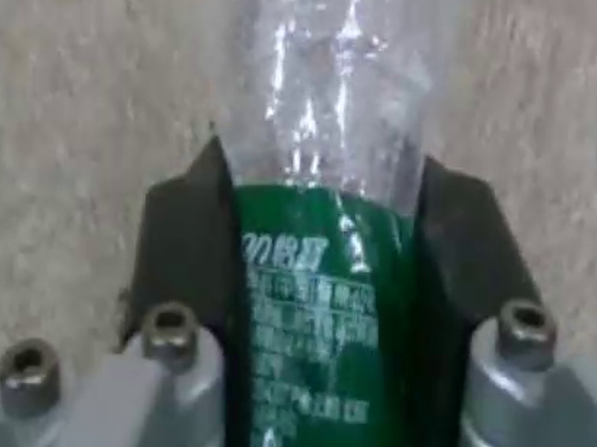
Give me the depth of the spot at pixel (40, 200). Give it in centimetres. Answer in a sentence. From the viewpoint of this photo, the spot at pixel (40, 200) is 16.5 cm away.
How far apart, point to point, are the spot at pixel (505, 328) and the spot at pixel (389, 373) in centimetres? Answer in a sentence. The actual distance between the spot at pixel (505, 328) and the spot at pixel (389, 373) is close to 2.4 cm.
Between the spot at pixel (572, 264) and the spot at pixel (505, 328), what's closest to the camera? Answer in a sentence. Of the spot at pixel (572, 264) and the spot at pixel (505, 328), the shallower in depth is the spot at pixel (505, 328).
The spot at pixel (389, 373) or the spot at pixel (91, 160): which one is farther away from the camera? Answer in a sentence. Of the spot at pixel (389, 373) and the spot at pixel (91, 160), the camera is farther from the spot at pixel (91, 160).
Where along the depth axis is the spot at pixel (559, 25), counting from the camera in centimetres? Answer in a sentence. Relative to the camera, the spot at pixel (559, 25) sits at a depth of 19.2 cm.
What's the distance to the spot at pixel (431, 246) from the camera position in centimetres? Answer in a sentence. The estimated depth of the spot at pixel (431, 246) from the camera is 10.6 cm.
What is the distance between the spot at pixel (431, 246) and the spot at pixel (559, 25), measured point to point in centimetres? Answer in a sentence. The segment joining the spot at pixel (431, 246) and the spot at pixel (559, 25) has a length of 10.7 cm.
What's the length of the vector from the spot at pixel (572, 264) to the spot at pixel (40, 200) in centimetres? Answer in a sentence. A straight line from the spot at pixel (572, 264) to the spot at pixel (40, 200) would be 13.4 cm long.
